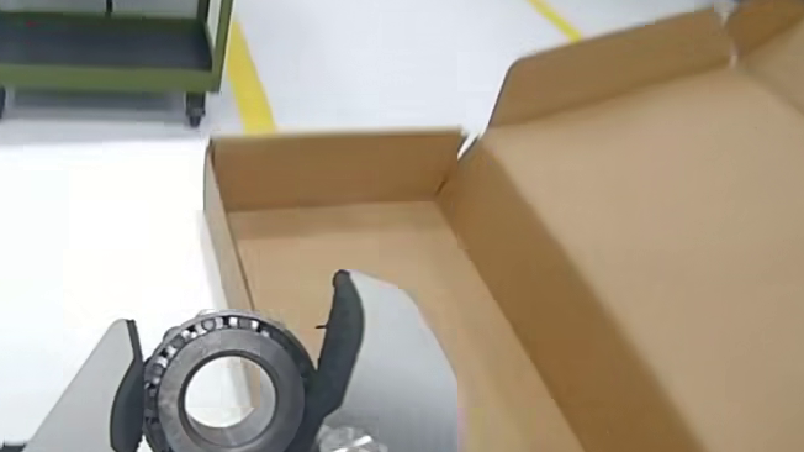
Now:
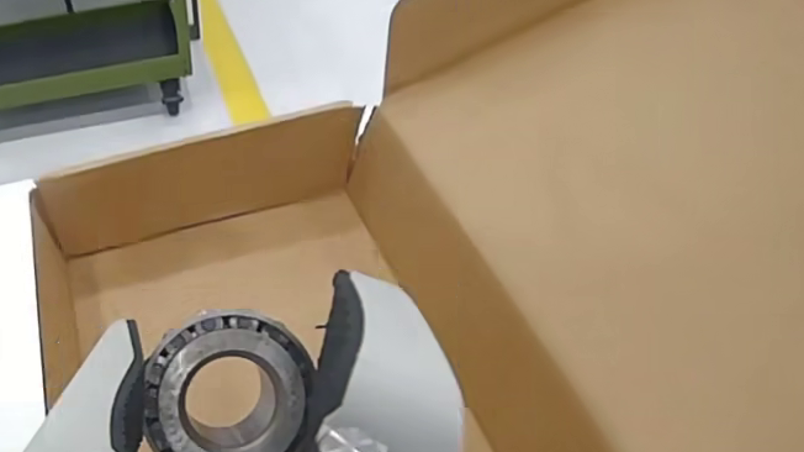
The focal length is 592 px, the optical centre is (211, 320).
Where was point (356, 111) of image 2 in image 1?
[461, 137]
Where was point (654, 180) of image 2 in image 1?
[690, 218]
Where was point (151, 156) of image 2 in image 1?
[304, 138]
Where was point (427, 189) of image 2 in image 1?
[521, 201]
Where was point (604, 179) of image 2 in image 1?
[656, 213]
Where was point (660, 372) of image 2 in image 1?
[695, 340]
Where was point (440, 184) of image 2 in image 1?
[534, 199]
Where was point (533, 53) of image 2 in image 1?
[602, 118]
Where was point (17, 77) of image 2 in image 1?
[55, 61]
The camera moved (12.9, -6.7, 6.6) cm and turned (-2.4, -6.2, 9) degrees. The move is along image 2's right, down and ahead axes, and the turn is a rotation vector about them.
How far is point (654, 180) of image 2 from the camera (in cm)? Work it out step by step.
Same point in image 1: (690, 218)
Lens distortion: too large to triangulate
Depth ≈ 25.8 cm
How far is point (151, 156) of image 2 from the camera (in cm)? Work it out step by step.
Same point in image 1: (304, 138)
Lens distortion: small
Without the rotation = (304, 138) rotated by (2.4, 6.2, -9) degrees = (340, 88)
Disparity in x = 340 - 151 = 189 px
Pixels from centre = 340 - 211 = 129 px
Depth = (focal length × move right - pixels from centre × move ahead) / disparity = (592 × 12.9 - 129 × 6.6) / 189 = (7636.8 - 851.4) / 189 = 6785.4 / 189 = 35.9 cm
